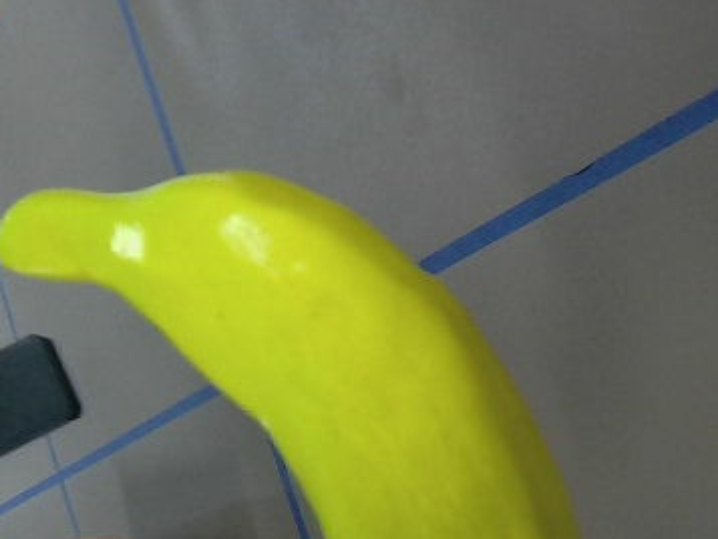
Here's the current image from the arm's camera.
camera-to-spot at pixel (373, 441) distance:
13.3 centimeters
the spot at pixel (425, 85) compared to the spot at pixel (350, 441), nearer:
the spot at pixel (350, 441)
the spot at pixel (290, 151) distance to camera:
54.3 centimeters
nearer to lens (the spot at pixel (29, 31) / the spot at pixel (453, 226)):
the spot at pixel (453, 226)
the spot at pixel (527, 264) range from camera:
41.8 centimeters
